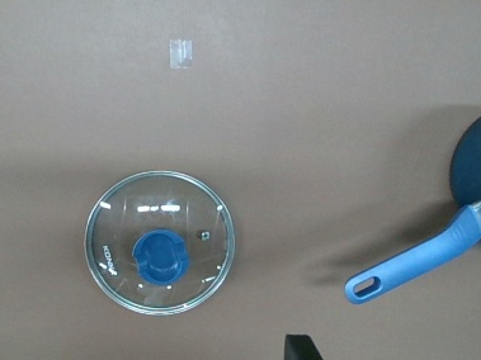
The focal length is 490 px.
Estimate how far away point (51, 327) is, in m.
0.581
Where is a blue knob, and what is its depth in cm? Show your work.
Pixel: (161, 256)
Endpoints: (153, 231), (169, 283)
Span in pixels = √((169 - 153)² + (283 - 231)²) = 54 px
True span ≈ 6.1 cm
Depth = focal length · true span / span in pixels = 490 · 6.1 / 54 = 55.4 cm
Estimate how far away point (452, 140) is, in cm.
56.2
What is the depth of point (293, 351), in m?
0.137
